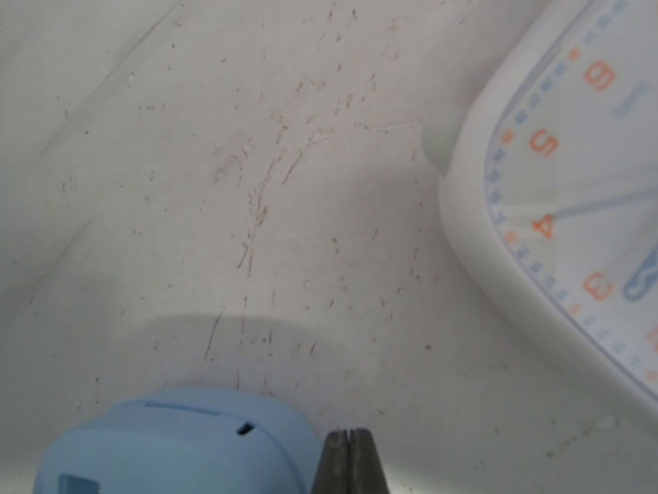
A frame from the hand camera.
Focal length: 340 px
Input: Which way should the end effector shift to line up with the white clock at x=642, y=119, left or right?
Output: Right, no doubt.
Input: In the camera on the hand, the white clock at x=642, y=119 is how much up or down from the gripper center line? Roughly is fine.
Output: A correction of 80 millimetres up.
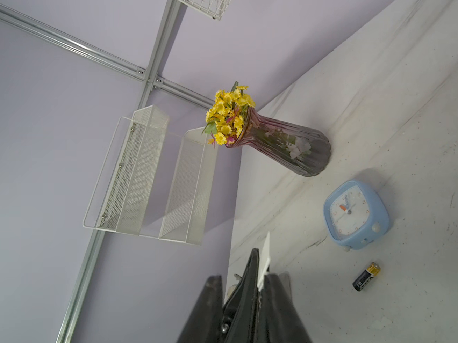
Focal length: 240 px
Input: Which way should the end effector shift to line up with the black battery at x=367, y=276, left or right?
Output: Right, no doubt.
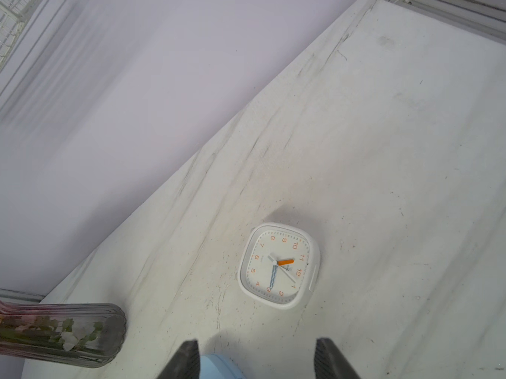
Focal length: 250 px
Input: Which way should the end effector shift to line up with the white alarm clock at x=278, y=266, left or right?
Output: Right, no doubt.
